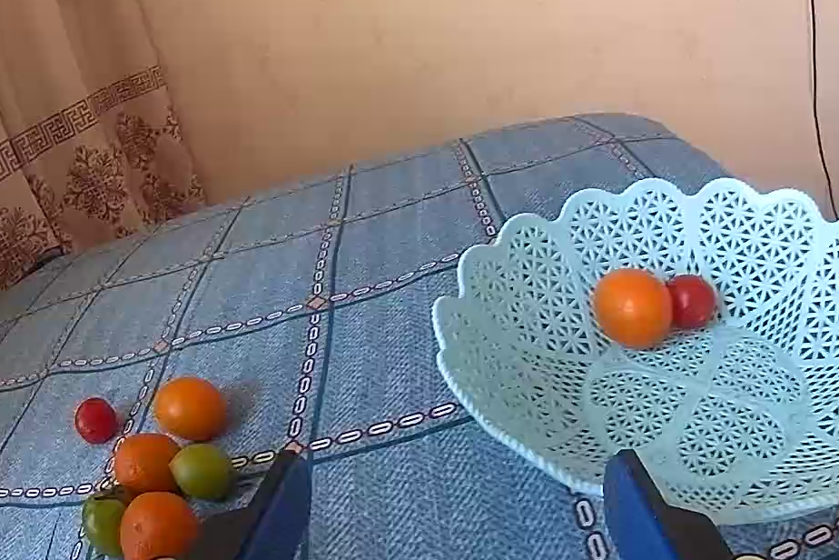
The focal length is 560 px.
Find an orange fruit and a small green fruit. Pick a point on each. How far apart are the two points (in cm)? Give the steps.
Orange fruit: at (632, 300), depth ≈ 24.2 cm
Small green fruit: at (198, 468), depth ≈ 23.9 cm
Offset in the image plane ≈ 21.6 cm
Depth offset = 24.2 - 23.9 = 0.3 cm
Straight-line distance = sqrt(offset in the image plane^2 + depth offset^2) = sqrt(21.6^2 + 0.3^2) = 21.6 cm
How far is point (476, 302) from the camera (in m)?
0.242
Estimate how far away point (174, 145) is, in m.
1.083
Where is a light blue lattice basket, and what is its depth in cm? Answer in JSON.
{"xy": [824, 377], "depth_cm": 21.1}
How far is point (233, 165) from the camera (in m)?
1.181
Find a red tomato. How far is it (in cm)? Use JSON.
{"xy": [693, 300], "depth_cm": 25.0}
